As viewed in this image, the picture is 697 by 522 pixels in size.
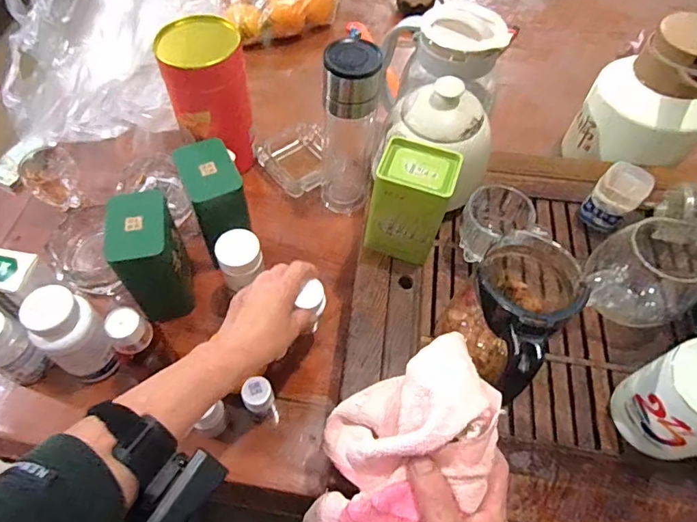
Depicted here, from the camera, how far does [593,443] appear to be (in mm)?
456

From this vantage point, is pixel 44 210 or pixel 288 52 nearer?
pixel 44 210

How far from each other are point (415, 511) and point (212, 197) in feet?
1.199

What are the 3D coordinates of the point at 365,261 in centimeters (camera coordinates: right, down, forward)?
(1.8, 0.1, 54.6)

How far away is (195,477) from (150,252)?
0.244 m

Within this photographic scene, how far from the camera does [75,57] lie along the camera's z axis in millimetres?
643

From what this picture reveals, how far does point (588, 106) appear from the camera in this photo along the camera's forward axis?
67.1 cm

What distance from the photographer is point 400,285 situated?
0.532m

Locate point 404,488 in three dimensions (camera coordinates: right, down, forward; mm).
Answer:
(37, 157, 328)

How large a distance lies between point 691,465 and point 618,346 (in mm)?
120

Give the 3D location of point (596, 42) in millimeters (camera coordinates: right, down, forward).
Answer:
(433, -386, 885)

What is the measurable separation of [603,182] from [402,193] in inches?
9.77

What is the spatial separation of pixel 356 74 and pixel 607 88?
35.7 centimetres

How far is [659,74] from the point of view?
597 mm

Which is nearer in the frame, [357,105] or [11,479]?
[11,479]

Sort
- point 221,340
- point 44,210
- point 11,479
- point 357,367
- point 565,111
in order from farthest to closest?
point 565,111, point 44,210, point 357,367, point 221,340, point 11,479

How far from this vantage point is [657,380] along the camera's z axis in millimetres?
415

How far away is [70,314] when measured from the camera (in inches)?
17.37

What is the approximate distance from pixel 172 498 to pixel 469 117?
45.0 cm

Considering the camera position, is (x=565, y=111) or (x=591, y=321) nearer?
(x=591, y=321)

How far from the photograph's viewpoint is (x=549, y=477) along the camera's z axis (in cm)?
43.4

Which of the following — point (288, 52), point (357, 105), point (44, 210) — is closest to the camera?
point (357, 105)

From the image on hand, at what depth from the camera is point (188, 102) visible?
0.577 meters
